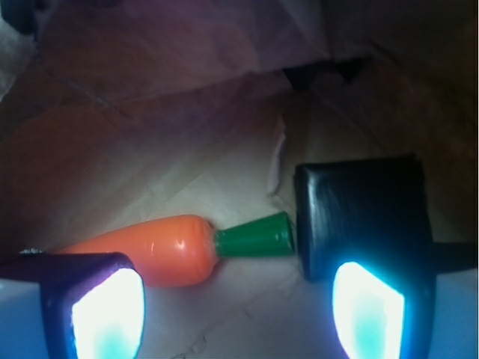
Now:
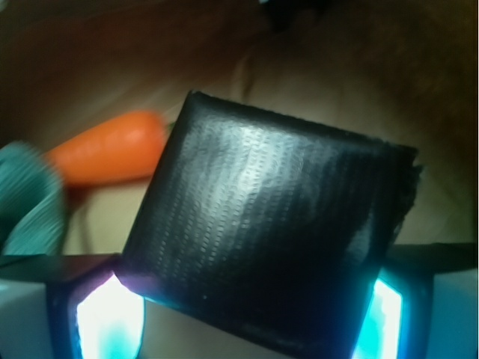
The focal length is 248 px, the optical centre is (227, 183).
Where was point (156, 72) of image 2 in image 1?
[170, 147]
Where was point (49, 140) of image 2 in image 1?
[62, 228]
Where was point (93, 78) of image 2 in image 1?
[104, 162]
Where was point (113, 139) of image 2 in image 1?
[139, 238]
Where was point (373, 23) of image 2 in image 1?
[402, 88]
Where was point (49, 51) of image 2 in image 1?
[52, 143]
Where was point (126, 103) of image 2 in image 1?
[142, 182]
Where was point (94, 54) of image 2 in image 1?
[103, 137]
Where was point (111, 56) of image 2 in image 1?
[121, 137]
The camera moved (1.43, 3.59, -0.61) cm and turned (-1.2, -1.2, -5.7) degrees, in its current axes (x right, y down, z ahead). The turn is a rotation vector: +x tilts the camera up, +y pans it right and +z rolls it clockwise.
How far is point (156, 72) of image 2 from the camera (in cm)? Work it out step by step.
Match in image 1: (170, 147)
Lens distortion: small
Corrected for the turn = (170, 147) rotated by (1.2, 1.2, 5.7) degrees = (179, 137)
Parallax in y = 137 − 72 = 65 px
Pixels from centre = 137 − 183 = -46 px
Depth = (focal length × move down − pixels from centre × move ahead) ÷ parallax = (248 × 3.59 − (-46) × (-0.61)) ÷ 65 = (890.32 − 28.06) ÷ 65 = 862.26 ÷ 65 = 13.3 cm
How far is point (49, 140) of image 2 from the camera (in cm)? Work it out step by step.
Match in image 1: (62, 228)
Lens distortion: too large to triangulate
Estimated depth ≈ 13.0 cm
